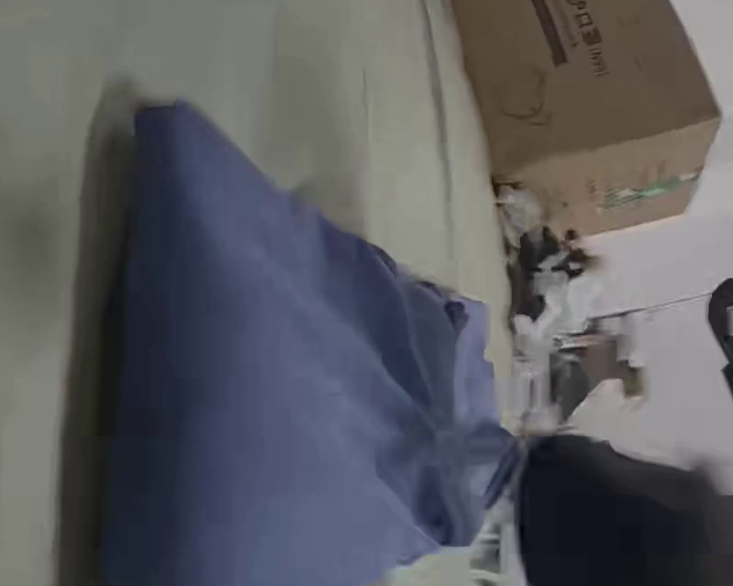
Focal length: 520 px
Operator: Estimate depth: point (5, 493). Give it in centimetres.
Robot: About 9.5 cm from the camera.
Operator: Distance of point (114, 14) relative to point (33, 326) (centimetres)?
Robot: Straight line: 10.8 cm.
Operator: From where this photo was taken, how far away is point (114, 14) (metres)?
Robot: 0.141 m.
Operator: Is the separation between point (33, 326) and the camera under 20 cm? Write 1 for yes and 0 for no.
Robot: 1
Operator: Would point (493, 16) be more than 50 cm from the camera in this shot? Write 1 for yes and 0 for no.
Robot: 1
